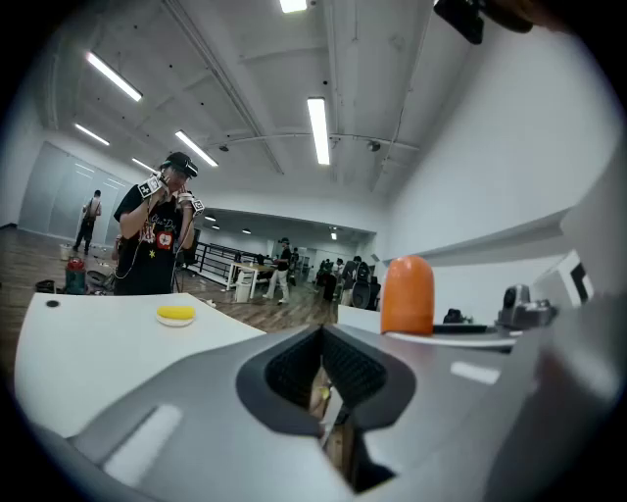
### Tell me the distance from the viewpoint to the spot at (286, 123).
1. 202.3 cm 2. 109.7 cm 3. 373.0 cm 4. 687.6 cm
1

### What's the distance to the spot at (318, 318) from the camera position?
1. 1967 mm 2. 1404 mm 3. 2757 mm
3

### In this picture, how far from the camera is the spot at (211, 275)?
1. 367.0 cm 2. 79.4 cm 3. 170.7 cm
1

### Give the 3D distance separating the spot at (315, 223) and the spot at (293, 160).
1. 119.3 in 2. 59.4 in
2

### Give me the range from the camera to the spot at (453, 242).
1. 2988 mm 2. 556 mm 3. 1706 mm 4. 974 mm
4

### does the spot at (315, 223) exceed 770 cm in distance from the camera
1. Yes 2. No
2

